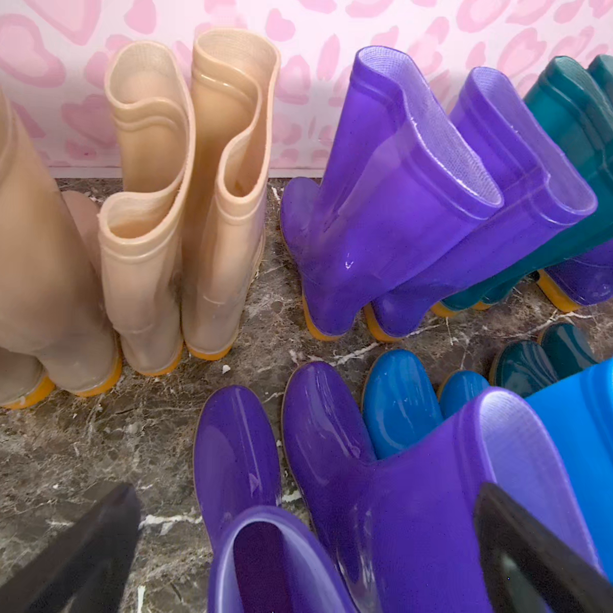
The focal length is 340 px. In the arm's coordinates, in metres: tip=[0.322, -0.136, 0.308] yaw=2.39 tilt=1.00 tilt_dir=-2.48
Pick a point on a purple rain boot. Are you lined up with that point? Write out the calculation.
Purple rain boot: pixel (405, 192)
Going straight down, the gripper lands at: (288, 502)
Offset right in the image ~ 0.085 m
Offset up in the image ~ 0.182 m
Image right, in the arm's axes = (cos(yaw), sin(yaw)) = (cos(2.39), sin(2.39)) = (-0.731, 0.683)
Image up, in the arm's axes = (-sin(yaw), cos(yaw)) = (-0.683, -0.731)
Move = offset right * image right + offset up * image up = 0.085 * (-0.731, 0.683) + 0.182 * (-0.683, -0.731) = (-0.186, -0.075) m
Goal = tip + move = (0.322, -0.136) + (-0.186, -0.075) = (0.136, -0.211) m
Distance to move = sqrt((-0.186)**2 + (-0.075)**2) = 0.201 m
Lined up (within 0.02 m)? 0.201 >= 0.02, so no
